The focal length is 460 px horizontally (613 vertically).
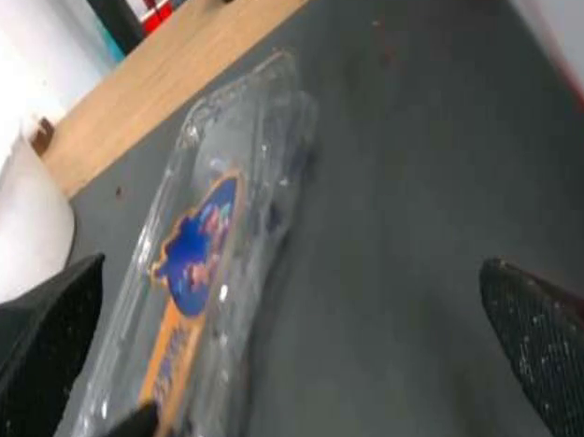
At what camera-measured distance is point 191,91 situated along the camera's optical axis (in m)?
0.453

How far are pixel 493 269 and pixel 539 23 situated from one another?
4.22 inches

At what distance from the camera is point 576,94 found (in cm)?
20.9

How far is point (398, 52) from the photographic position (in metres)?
0.295

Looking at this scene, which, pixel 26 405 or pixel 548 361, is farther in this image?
pixel 548 361

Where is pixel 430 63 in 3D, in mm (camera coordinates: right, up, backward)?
(79, 67, -273)

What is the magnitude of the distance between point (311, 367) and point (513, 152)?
115mm

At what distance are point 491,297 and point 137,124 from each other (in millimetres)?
442

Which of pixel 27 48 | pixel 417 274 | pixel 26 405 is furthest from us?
pixel 27 48

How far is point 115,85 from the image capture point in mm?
621

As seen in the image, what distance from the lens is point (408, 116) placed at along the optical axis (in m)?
0.260

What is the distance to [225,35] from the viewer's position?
47.4 cm

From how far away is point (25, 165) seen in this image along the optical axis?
0.379m

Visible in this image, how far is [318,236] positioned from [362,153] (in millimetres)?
46

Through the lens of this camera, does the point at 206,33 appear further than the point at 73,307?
Yes

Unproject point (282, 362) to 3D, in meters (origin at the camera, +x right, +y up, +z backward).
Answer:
(-0.005, -0.053, -0.220)

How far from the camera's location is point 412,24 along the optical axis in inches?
11.87

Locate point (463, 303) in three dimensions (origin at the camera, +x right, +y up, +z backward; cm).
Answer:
(6.8, -2.6, -18.6)

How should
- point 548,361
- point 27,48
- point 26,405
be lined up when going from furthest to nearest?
1. point 27,48
2. point 548,361
3. point 26,405

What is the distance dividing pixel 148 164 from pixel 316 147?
19.6 cm

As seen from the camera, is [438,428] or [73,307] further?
[438,428]

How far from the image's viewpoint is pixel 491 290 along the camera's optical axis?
4.69 inches

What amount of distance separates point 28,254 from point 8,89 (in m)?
0.351
